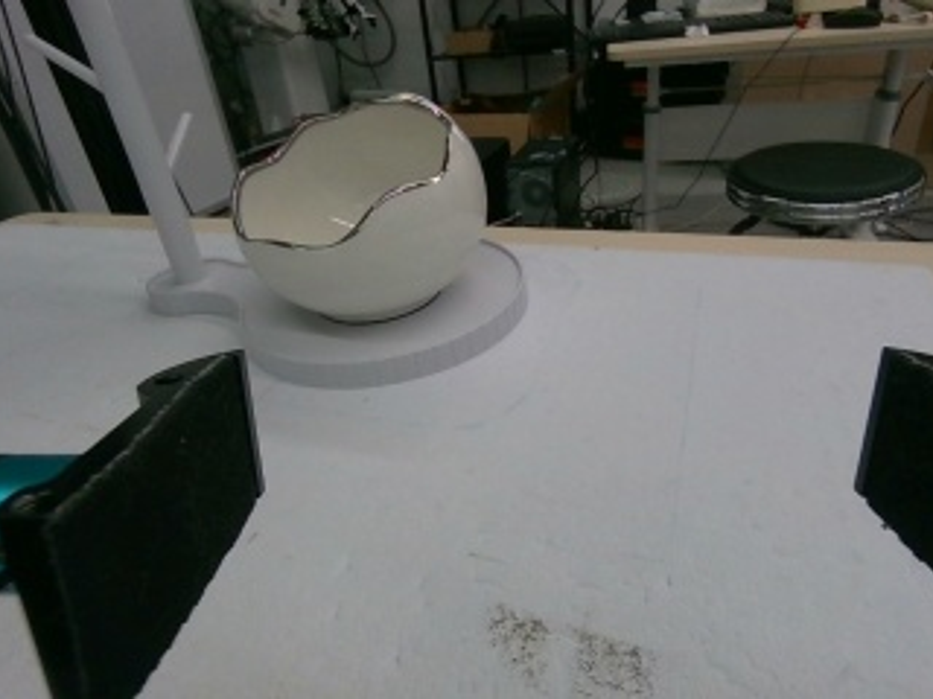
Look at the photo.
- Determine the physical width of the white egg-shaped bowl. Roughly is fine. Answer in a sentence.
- I'd estimate 5 in.
